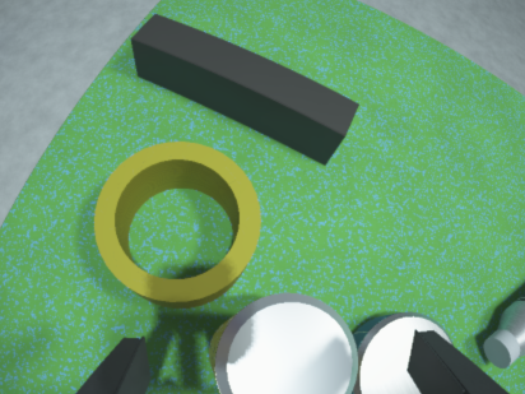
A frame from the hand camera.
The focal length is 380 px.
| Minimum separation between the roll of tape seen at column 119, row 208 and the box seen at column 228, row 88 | 55 mm |
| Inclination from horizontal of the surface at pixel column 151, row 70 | 90° |
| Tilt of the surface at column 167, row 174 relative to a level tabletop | 90° |
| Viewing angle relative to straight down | 23° |
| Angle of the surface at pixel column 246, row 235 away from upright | 90° |
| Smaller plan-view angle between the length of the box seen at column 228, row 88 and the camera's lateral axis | 26° |
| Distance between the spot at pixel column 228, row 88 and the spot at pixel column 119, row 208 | 118 mm |
